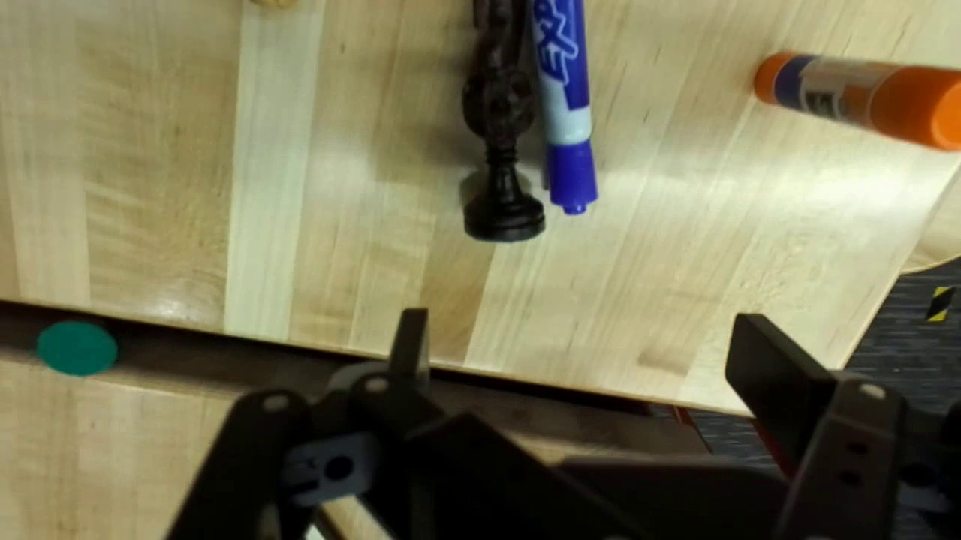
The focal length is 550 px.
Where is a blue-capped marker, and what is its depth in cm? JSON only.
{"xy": [567, 112], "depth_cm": 19.0}
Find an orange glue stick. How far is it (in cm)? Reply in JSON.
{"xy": [855, 97], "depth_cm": 15.8}
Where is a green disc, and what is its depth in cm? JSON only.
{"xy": [76, 347], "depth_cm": 22.6}
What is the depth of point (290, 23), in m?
0.19
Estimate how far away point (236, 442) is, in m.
0.09
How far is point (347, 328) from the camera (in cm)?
23.7
